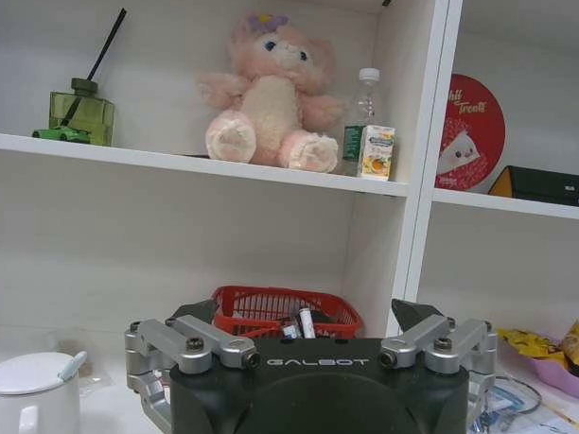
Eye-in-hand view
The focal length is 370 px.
Operator: Looking at this photo, is the spot at pixel [49, 364] or the spot at pixel [376, 37] farther from where the picture was taken?
Robot: spot at pixel [376, 37]
Operator: How much distance separates the camera from the spot at pixel [400, 29]? I need it in mm. Number only.
Robot: 584
Operator: The spot at pixel [318, 248] — depth? I need it in mm. Number only.
Robot: 730
Operator: Distance of the spot at pixel [140, 308] from the lens? I need it in mm. Number only.
Robot: 694
Operator: How far back from the lens is the spot at pixel [352, 43]? I need it in mm. Number only.
Robot: 694
Operator: What is the direct line distance between the spot at pixel [352, 43] and the spot at pixel [203, 34]? I need it in mm. Number only.
Robot: 274
Operator: From this vantage point, how far off is the spot at pixel [203, 34]? I need it in mm. Number only.
Robot: 661
